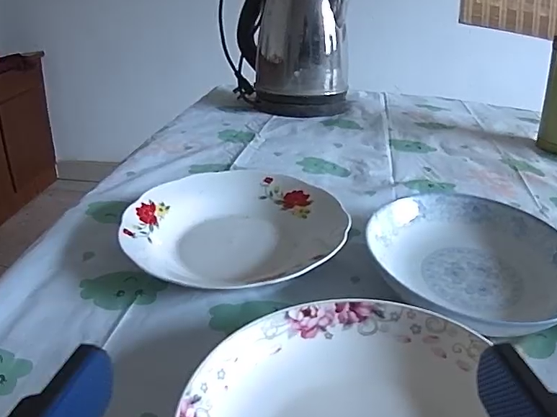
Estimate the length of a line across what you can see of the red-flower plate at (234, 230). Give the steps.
Real span ≈ 17.8 cm
Edges: (118, 242), (350, 216)
Apparent span = sqrt((350 - 118)^2 + (242 - 216)^2) = 233 px
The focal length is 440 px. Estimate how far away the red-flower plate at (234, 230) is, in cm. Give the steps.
Distance from the camera = focal length * real span / apparent span = 440 * 17.8 / 233 = 33.6 cm
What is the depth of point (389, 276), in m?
0.272
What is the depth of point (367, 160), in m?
0.523
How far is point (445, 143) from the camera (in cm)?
59.1
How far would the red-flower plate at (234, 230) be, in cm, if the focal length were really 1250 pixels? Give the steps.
Distance from the camera = focal length * real span / apparent span = 1250 * 17.8 / 233 = 95.5 cm
